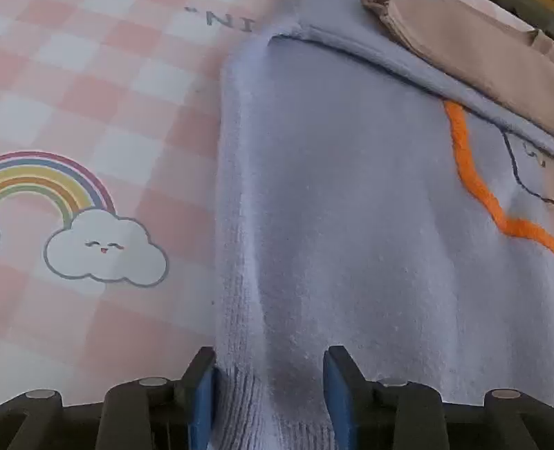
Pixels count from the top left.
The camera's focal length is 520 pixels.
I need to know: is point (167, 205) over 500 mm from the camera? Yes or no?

No.

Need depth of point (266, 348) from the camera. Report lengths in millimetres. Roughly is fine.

It's about 161 mm away.

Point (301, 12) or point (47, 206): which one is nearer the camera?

Pretty sure it's point (47, 206).

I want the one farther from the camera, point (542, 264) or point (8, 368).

Point (542, 264), I'd say.

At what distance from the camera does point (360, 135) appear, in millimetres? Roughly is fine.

Depth: 252 mm.

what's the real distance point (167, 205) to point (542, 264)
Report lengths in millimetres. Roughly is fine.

I get 189 mm.

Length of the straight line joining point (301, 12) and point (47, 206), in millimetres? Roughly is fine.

Straight line: 187 mm.

